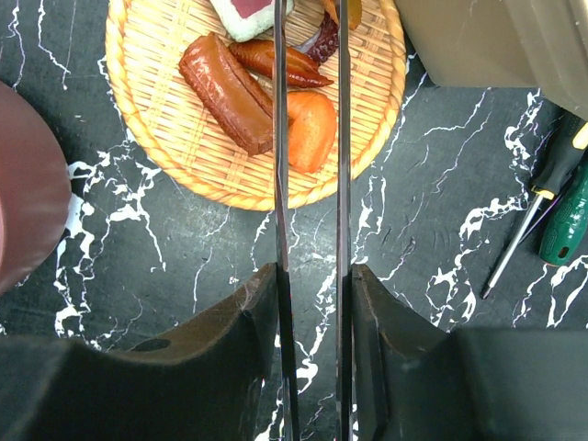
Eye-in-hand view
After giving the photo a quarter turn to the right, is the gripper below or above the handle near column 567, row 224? above
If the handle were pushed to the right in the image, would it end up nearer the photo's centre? no
